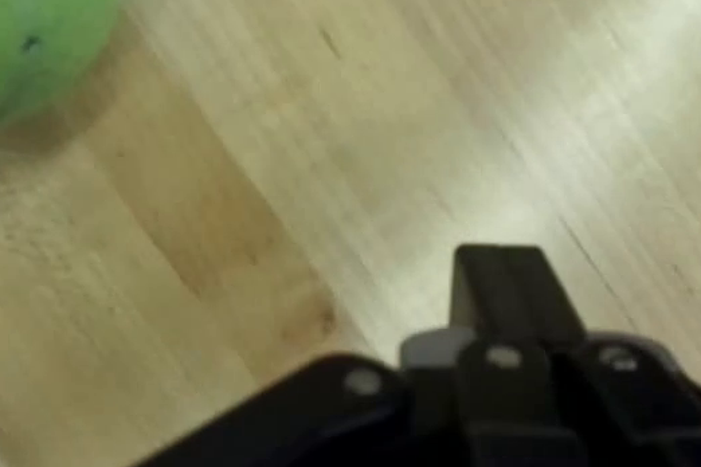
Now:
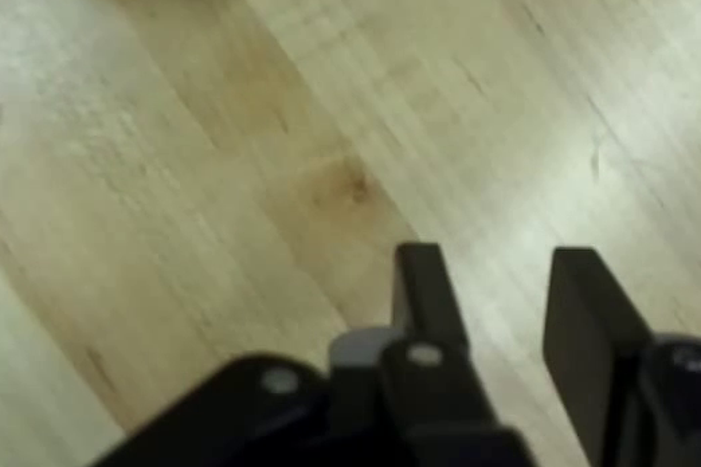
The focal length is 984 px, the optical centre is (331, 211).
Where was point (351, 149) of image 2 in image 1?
[320, 281]
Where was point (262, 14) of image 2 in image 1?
[233, 150]
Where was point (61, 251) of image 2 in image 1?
[30, 395]
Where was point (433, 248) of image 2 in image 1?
moved
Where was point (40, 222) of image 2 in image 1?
[10, 366]
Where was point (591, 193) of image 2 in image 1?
hidden
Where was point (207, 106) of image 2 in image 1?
[176, 244]
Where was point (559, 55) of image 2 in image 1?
[532, 176]
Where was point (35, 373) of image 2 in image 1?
out of view
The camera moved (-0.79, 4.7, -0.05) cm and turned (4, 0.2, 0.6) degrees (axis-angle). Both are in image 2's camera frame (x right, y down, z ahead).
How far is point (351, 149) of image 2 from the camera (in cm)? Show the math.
Same point in image 1: (320, 281)
Lens distortion: small
With the camera's turn undone = (320, 281) rotated by (-4, -0.2, -0.6) degrees = (318, 351)
Shift in y = 351 − 149 = 202 px
Pixels from centre = 351 − 211 = 140 px
Depth = (focal length × move down − pixels from centre × move ahead) / shift = (984 × 4.7 − 140 × (-0.05)) / 202 = (4624.8 − (-7)) / 202 = 4631.8 / 202 = 22.9 cm
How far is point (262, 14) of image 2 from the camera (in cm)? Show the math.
Same point in image 1: (233, 150)
Lens distortion: small
With the camera's turn undone = (233, 150) rotated by (-4, -0.2, -0.6) degrees = (229, 220)
Shift in y = 220 − 14 = 206 px
Pixels from centre = 220 − 211 = 9 px
Depth = (focal length × move down − pixels from centre × move ahead) / shift = (984 × 4.7 − 9 × (-0.05)) / 206 = (4624.8 − (-0.45)) / 206 = 4625.25 / 206 = 22.5 cm
